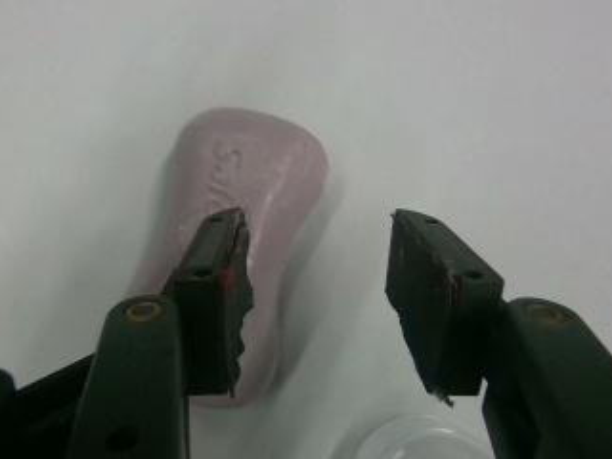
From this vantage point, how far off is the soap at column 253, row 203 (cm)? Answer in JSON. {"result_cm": 12.0}
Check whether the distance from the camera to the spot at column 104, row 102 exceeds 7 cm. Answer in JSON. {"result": true}
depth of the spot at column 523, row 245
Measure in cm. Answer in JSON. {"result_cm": 15.7}
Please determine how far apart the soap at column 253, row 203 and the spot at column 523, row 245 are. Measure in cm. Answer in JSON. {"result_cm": 10.3}
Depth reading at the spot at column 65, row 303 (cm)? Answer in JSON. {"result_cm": 14.5}
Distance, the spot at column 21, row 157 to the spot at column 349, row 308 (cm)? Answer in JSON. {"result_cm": 13.9}
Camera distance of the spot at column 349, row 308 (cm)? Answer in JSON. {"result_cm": 14.9}
